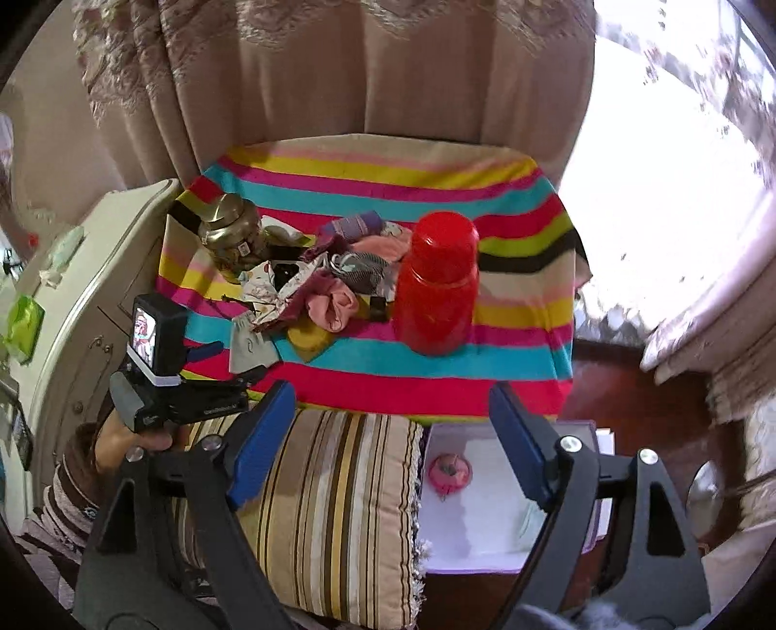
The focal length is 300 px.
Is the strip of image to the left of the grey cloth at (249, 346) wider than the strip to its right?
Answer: No
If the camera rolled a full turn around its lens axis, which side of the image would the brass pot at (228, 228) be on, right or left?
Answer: Left
